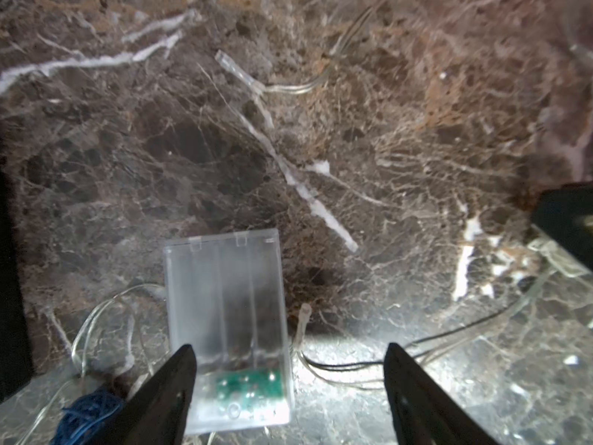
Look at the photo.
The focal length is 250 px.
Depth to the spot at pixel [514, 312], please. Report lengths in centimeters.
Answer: 12.7 cm
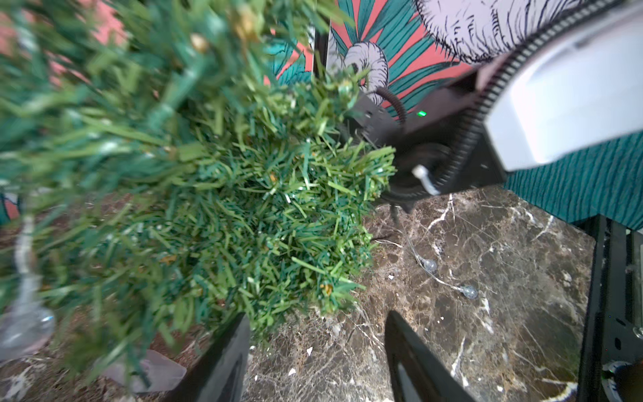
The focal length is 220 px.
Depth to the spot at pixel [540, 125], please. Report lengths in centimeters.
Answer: 11.6 cm
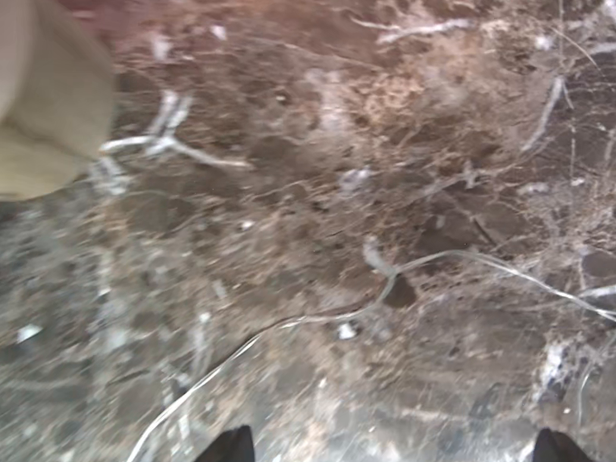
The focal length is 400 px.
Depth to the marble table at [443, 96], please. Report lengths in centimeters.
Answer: 19.0 cm
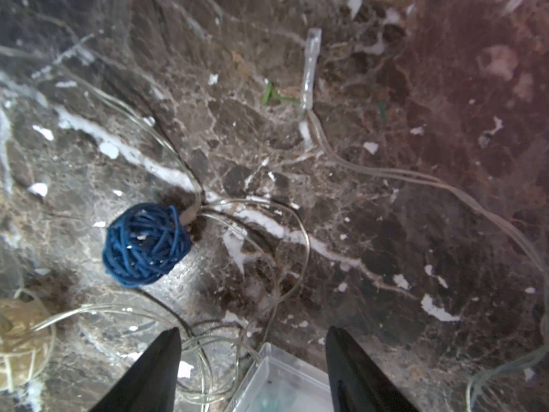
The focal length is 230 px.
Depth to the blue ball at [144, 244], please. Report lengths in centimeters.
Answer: 7.7 cm
